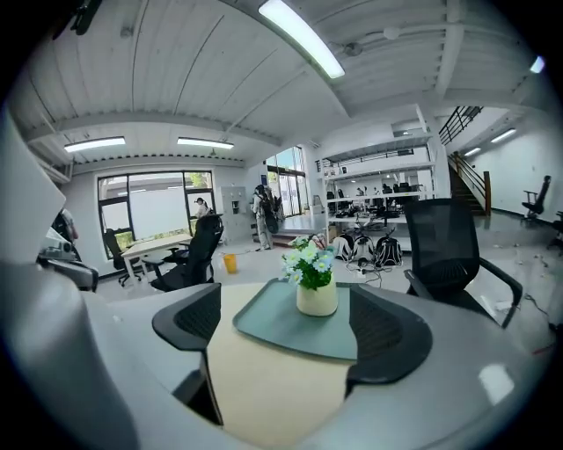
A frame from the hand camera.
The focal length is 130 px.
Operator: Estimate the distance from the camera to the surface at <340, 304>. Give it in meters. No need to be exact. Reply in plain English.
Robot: The image puts the surface at <340, 304> at a depth of 0.3 m.
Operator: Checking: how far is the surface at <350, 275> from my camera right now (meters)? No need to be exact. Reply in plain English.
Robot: The z-distance from the camera to the surface at <350, 275> is 1.6 m.
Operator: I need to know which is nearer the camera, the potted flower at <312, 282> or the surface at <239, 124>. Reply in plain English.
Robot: Of the potted flower at <312, 282> and the surface at <239, 124>, nearest the camera position is the potted flower at <312, 282>.
